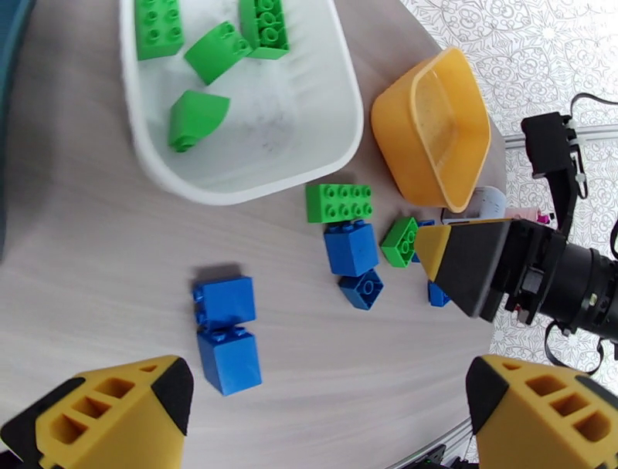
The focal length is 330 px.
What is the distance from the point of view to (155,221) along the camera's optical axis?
19.3cm

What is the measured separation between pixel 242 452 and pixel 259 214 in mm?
209

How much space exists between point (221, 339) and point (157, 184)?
0.110 m

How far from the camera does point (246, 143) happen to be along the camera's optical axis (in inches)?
9.39

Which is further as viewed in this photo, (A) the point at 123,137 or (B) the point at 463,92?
(B) the point at 463,92

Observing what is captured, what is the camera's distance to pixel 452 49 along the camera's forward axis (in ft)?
1.248

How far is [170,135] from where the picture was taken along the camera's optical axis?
19.1 cm

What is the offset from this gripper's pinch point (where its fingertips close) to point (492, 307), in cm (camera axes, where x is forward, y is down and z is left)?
(8.1, 0.0, -10.2)

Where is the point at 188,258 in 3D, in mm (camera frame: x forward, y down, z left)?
(208, 21, 89)

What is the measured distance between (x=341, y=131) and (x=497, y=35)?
1.607 feet

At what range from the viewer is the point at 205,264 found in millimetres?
218

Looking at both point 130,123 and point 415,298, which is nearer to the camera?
point 130,123

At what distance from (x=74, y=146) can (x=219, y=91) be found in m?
0.117

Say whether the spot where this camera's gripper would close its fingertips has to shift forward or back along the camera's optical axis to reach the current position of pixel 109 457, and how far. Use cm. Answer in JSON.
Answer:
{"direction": "back", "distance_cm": 4.6}

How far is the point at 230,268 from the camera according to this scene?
0.231m

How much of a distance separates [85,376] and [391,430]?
427 mm

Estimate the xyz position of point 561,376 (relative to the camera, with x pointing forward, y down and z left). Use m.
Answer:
(0.062, 0.042, -0.068)

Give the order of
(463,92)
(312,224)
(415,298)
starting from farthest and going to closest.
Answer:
(463,92) → (415,298) → (312,224)

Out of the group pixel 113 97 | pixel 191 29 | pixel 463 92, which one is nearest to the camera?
pixel 113 97

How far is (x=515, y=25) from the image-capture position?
41.4 centimetres

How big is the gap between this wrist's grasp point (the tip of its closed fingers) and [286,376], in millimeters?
192

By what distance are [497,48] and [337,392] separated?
2.140ft

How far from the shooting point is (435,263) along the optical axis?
0.189 m

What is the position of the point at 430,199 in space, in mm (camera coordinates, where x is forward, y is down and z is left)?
(338, -31, -121)

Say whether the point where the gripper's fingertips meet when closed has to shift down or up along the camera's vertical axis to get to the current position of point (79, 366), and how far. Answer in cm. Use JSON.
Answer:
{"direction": "down", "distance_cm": 4.0}

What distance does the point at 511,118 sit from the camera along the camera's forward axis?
696mm
